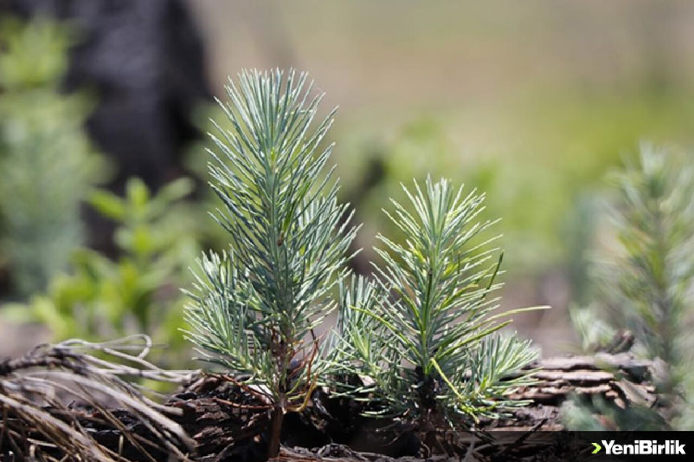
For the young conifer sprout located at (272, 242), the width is 59 millimeters.
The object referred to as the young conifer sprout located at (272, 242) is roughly 155 millimeters long.
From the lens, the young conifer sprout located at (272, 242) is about 501 millimeters away.
